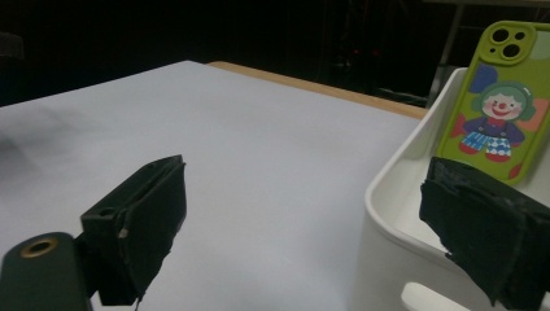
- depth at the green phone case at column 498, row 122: 270 mm
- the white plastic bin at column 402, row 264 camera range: 112 mm
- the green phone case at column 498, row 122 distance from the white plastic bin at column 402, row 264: 241 mm
